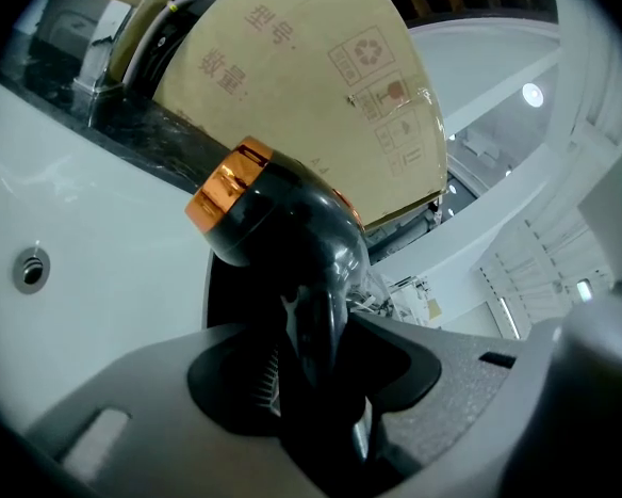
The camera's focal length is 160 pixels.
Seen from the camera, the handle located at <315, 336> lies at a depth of 8.7 cm.
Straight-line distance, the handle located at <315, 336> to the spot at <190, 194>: 16.4 cm.
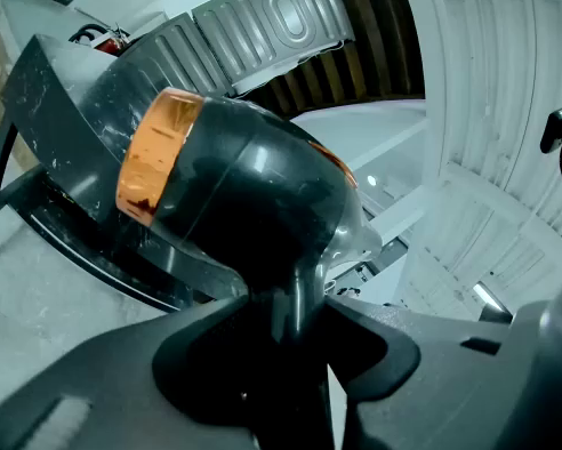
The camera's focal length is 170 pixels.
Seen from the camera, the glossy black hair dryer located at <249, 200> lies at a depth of 7.5 cm.
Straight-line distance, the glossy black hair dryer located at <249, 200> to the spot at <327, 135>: 195.8 cm.
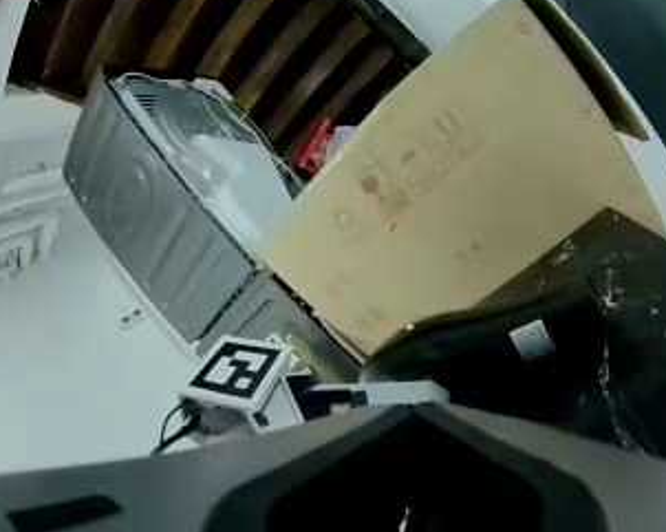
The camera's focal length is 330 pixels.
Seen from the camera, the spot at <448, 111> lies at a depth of 34.4 cm.
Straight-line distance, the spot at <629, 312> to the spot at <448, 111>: 28.5 cm.
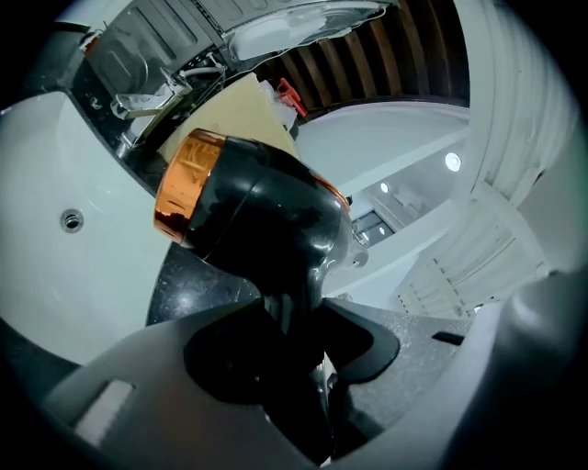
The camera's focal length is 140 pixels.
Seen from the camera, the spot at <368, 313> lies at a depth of 7.2 cm.
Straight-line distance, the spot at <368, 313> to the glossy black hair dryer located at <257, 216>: 8.8 cm.
